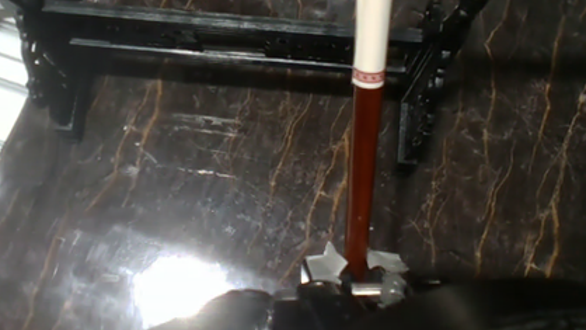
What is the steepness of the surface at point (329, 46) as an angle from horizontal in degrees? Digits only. 87
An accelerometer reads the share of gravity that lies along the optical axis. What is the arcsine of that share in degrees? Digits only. 77
